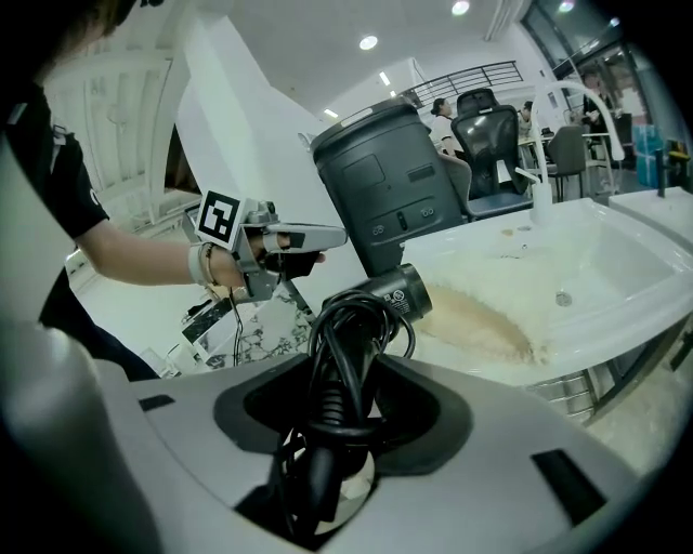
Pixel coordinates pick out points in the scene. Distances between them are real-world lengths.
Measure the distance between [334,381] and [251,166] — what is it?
641mm

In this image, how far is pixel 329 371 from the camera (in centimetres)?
10.0

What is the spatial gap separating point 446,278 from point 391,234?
1.519 feet

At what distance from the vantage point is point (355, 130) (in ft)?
1.741

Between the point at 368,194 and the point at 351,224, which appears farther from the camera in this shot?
the point at 351,224

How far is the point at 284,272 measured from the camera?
0.825 ft

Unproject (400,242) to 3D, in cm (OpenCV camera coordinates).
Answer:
(24.7, -14.3, 72.3)

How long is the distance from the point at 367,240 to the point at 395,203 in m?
0.213

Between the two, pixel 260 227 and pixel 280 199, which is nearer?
pixel 260 227

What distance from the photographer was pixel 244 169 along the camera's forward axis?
0.467 meters

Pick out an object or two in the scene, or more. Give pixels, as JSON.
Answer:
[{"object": "coiled cord", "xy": [344, 335]}]

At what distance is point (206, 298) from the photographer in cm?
154.0

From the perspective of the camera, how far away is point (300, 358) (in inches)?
3.76

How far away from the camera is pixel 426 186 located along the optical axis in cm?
59.8

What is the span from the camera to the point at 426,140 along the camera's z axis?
0.529 m

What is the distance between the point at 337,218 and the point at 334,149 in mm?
305

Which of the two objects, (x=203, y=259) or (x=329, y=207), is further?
(x=329, y=207)

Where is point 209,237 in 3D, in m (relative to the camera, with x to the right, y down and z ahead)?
(-0.163, -0.044, 0.160)
